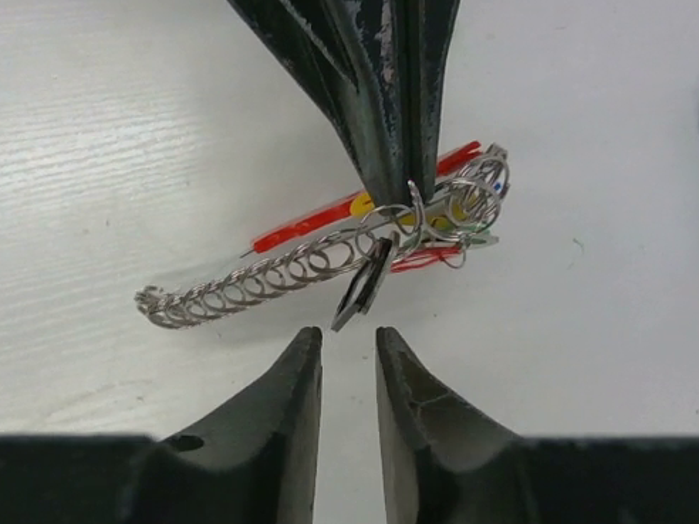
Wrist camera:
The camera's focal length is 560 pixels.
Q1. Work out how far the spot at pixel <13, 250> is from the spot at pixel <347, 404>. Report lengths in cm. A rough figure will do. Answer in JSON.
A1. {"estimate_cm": 17}

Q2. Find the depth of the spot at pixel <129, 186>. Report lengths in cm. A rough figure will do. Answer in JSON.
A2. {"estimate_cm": 26}

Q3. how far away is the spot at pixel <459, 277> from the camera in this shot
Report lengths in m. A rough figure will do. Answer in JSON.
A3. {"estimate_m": 0.29}

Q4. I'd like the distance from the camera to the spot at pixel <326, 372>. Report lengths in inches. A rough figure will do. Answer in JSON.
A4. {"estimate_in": 11}

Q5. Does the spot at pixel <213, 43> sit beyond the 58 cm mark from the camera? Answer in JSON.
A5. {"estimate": false}

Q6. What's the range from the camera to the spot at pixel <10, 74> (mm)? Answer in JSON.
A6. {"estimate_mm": 247}

